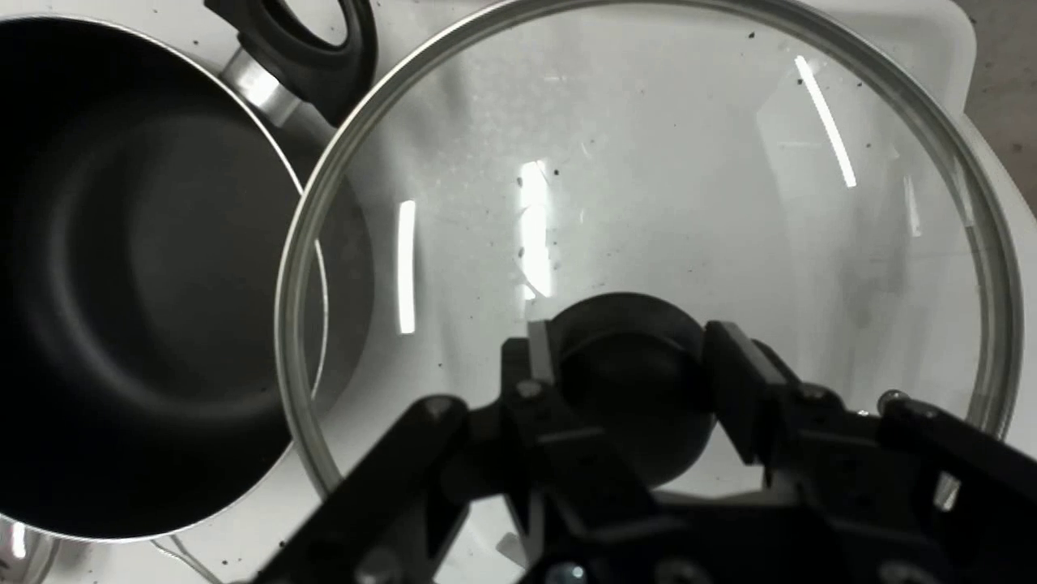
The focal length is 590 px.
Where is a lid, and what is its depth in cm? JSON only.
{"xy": [689, 152], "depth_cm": 33.6}
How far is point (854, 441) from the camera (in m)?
0.104
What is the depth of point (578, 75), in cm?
33.5
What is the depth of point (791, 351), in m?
0.345
